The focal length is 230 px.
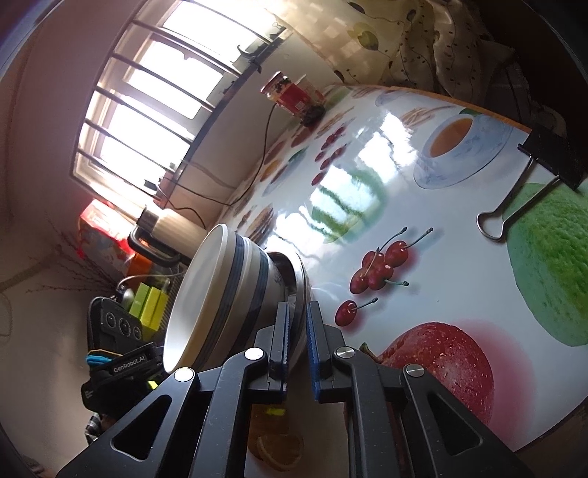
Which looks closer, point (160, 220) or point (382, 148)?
point (382, 148)

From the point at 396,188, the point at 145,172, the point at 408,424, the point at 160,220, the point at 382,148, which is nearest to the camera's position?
the point at 408,424

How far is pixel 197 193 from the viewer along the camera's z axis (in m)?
0.76

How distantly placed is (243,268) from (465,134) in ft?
0.60

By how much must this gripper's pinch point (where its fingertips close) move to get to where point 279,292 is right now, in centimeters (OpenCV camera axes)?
(-0.9, -1.2, 0.1)

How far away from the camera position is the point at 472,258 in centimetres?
9.0

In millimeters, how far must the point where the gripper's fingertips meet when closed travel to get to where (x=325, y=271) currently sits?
63

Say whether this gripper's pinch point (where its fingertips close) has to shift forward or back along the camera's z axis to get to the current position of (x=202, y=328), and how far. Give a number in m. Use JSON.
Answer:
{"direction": "back", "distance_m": 0.036}

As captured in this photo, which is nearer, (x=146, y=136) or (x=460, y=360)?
(x=460, y=360)

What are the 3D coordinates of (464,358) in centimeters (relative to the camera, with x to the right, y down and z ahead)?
(7.6, 4.8, 7.1)

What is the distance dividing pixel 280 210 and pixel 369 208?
17.3 cm

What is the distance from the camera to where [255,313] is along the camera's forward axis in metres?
0.11

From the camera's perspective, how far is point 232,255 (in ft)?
0.37

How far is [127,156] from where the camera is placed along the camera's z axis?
637 millimetres

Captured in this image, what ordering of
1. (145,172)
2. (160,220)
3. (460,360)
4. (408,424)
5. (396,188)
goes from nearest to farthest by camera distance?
(408,424) < (460,360) < (396,188) < (160,220) < (145,172)

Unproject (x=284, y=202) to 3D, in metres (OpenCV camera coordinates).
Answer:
(-0.013, -0.070, 0.327)

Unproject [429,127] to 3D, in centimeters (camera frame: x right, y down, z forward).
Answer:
(12.0, -10.8, 15.2)

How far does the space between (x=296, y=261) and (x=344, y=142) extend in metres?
0.20

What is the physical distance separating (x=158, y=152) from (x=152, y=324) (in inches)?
23.62

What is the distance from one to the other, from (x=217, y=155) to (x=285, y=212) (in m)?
0.51

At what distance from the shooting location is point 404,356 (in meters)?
0.10

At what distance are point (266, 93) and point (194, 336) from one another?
465mm

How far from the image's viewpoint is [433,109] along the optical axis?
0.506ft

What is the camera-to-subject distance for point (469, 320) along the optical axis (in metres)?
0.08

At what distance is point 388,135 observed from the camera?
197mm

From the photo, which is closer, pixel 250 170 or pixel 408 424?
pixel 408 424

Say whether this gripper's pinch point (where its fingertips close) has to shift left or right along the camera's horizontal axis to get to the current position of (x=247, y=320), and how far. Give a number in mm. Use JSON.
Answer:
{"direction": "left", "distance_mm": 24}
